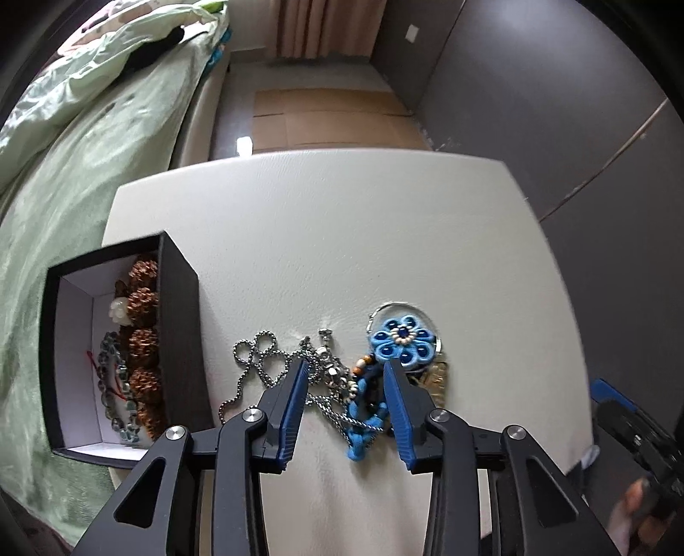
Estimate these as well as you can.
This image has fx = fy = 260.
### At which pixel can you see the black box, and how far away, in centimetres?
(180, 316), 11.8 cm

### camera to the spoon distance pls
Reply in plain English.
This photo doesn't show any spoon.

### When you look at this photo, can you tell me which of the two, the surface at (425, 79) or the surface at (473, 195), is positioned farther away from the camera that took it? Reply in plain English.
Farther: the surface at (425, 79)

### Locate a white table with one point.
(342, 239)

